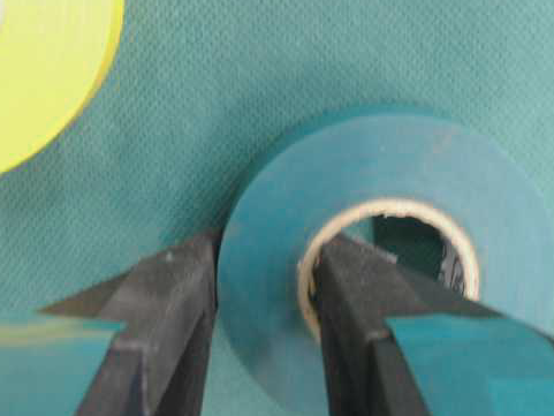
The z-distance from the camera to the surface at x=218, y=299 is 14.6 cm.
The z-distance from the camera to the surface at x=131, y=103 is 16.1 cm.
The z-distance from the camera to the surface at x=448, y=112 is 16.6 cm.
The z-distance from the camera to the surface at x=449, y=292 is 11.6 cm.
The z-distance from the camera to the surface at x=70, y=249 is 16.9 cm.
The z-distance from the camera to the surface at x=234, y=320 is 14.7 cm.
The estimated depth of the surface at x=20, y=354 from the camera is 8.7 cm.
